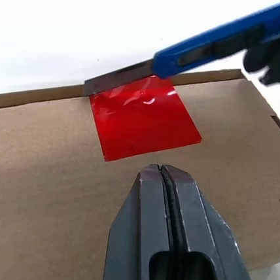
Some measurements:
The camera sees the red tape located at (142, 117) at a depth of 14.5 centimetres.
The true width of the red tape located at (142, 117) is 5.2 centimetres.
